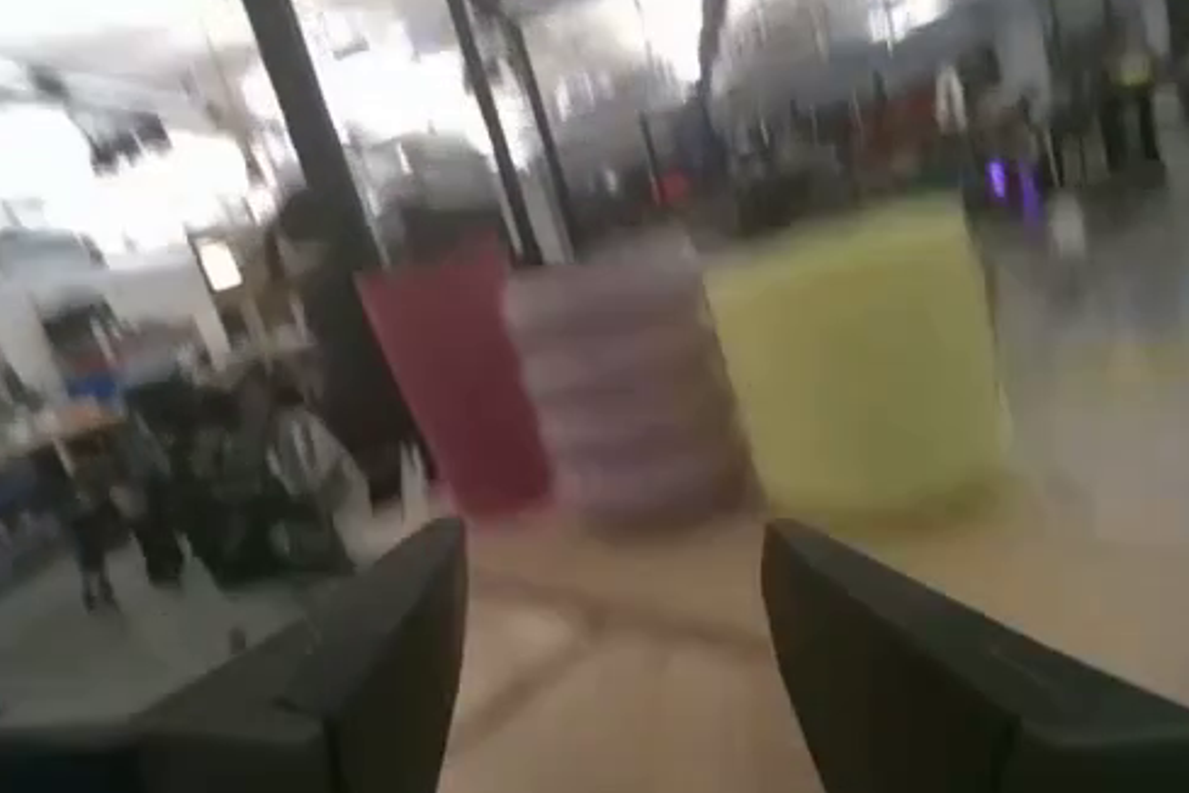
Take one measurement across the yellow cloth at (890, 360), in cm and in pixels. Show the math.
Actual size ≈ 8.2 cm
Endpoints: (739, 402), (990, 333)
Size in pixels = √((990 - 739)² + (402 - 333)²) = 260 px
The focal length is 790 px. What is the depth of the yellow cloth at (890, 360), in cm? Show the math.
Distance = focal length × actual size / size in pixels = 790 × 8.2 / 260 = 24.9 cm
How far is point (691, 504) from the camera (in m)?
0.309
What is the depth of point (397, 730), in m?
0.074
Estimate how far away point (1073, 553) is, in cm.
21.2
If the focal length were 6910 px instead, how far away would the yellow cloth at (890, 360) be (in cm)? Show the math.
Distance = focal length × actual size / size in pixels = 6910 × 8.2 / 260 = 217.9 cm
